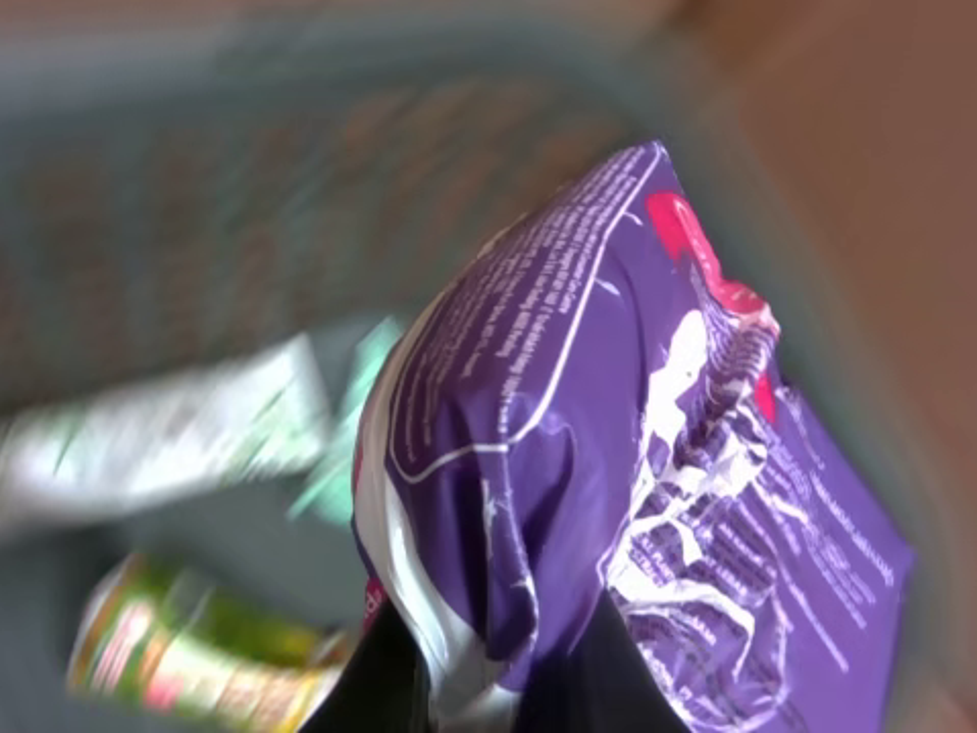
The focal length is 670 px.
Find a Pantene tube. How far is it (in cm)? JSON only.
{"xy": [84, 460], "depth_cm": 32.4}
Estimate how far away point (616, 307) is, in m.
0.093
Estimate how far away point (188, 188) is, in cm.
43.0
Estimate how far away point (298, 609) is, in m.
0.379
